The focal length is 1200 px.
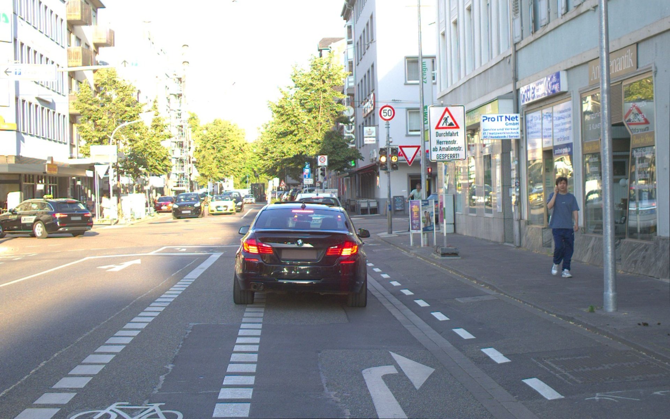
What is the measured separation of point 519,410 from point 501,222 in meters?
24.9

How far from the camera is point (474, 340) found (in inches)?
514

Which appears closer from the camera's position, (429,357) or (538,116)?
(429,357)

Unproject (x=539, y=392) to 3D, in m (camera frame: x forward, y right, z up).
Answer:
(9.45, 1.63, -1.47)

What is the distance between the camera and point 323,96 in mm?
75246

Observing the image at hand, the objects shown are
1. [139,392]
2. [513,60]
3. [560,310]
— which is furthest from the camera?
[513,60]

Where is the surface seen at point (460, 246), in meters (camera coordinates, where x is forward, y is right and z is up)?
(32.65, 3.47, -1.12)

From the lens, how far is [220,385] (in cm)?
1009

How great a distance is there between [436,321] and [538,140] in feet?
46.2

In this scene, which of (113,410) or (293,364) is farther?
(293,364)

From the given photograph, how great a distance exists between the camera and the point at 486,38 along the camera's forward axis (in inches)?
1390

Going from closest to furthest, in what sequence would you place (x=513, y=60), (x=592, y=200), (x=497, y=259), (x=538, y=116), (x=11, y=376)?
(x=11, y=376), (x=592, y=200), (x=497, y=259), (x=538, y=116), (x=513, y=60)

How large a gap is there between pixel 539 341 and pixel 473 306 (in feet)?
14.3

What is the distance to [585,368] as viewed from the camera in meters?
10.5

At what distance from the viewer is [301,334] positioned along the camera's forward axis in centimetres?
1374

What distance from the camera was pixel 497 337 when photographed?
1319 centimetres

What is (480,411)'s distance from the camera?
8.81m

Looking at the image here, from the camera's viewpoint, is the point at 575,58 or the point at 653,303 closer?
the point at 653,303

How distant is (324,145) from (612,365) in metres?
65.5

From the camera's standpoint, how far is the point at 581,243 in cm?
1995

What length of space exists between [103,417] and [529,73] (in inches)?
865

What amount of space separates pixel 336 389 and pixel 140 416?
179 centimetres

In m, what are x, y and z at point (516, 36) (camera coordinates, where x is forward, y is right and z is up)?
(31.46, 4.83, 4.40)
